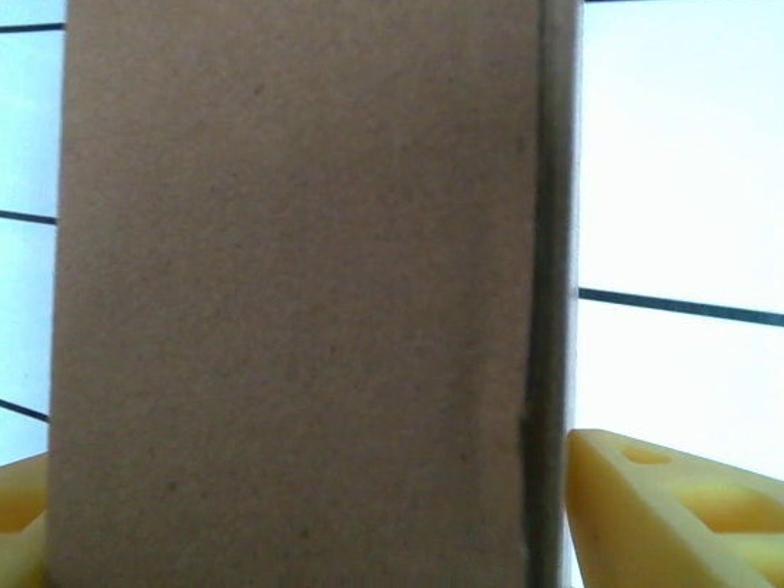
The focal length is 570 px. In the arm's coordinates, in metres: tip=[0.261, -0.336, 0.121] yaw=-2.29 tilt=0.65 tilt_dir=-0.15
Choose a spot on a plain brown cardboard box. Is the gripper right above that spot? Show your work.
Plain brown cardboard box: pixel (293, 189)
Where the gripper would land: (368, 454)
Offset right in the image ≈ 0.005 m, after correcting for the viewing angle (in raw pixels, the point is left of the landing spot)
Offset up in the image ≈ 0.038 m
Image right, in the arm's axes = (cos(yaw), sin(yaw)) = (cos(-2.29), sin(-2.29)) = (-0.659, -0.752)
Image up, in the arm's axes = (-sin(yaw), cos(yaw)) = (0.752, -0.659)
Move = offset right × image right + offset up × image up = 0.005 × (-0.659, -0.752) + 0.038 × (0.752, -0.659) = (0.025, -0.029) m
New position = tip + move = (0.261, -0.336) + (0.025, -0.029) = (0.286, -0.365) m
Length of the move = √(0.025² + (-0.029)²) = 0.038 m
Lined up (within 0.02 m)? 0.038 ≥ 0.02, so no
